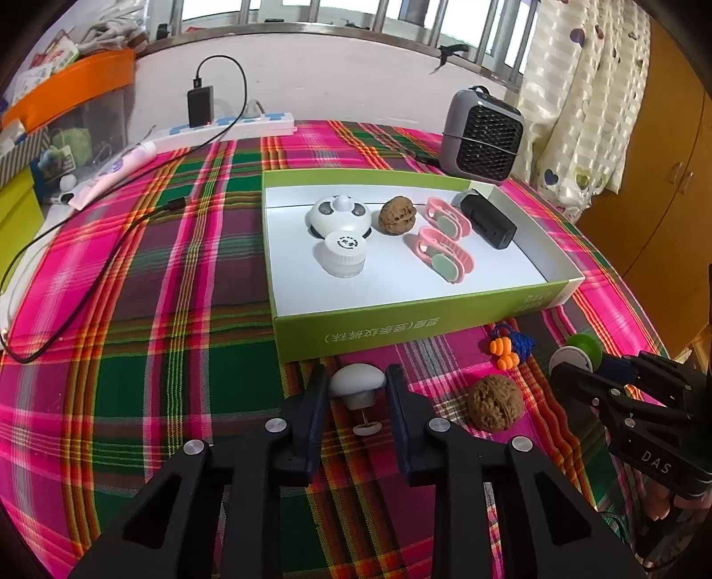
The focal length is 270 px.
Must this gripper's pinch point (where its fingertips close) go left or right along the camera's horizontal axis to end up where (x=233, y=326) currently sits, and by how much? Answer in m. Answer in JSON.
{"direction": "left", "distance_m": 0.066}

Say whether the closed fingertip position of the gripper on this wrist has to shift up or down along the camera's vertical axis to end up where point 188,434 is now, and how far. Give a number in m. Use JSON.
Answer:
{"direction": "down", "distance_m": 0.025}

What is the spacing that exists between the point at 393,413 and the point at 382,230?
155mm

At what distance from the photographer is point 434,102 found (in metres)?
0.510

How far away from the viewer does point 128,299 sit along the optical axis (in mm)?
134

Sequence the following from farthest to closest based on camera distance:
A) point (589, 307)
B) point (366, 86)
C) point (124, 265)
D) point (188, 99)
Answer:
point (366, 86) → point (188, 99) → point (589, 307) → point (124, 265)

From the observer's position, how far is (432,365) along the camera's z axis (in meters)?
0.142

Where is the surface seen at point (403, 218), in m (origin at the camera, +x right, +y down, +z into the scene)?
(0.035, -0.062, 0.194)

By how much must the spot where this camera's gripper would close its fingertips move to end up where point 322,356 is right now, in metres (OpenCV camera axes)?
(-0.016, -0.009, 0.002)

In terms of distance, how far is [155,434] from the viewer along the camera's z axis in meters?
0.092

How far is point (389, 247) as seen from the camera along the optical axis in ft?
0.655

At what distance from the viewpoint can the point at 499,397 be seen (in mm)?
109

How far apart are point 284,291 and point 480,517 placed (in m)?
0.144

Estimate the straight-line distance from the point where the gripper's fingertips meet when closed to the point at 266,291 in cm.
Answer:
7.3

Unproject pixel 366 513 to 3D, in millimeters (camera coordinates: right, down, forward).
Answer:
(4, 88, 90)

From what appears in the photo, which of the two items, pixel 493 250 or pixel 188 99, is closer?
pixel 493 250

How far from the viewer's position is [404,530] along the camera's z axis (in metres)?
0.085

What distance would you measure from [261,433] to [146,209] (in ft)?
0.812

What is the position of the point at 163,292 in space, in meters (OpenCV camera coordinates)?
(-0.122, -0.006, 0.143)

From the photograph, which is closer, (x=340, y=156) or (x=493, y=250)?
(x=493, y=250)

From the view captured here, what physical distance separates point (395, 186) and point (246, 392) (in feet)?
0.672

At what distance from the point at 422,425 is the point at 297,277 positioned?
4.61 inches

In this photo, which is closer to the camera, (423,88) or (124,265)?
(124,265)

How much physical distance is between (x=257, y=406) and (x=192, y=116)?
43.0 cm

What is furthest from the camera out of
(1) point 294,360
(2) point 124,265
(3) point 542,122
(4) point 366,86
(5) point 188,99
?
(3) point 542,122

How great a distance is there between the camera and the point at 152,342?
0.121 m

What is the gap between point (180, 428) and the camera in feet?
0.321
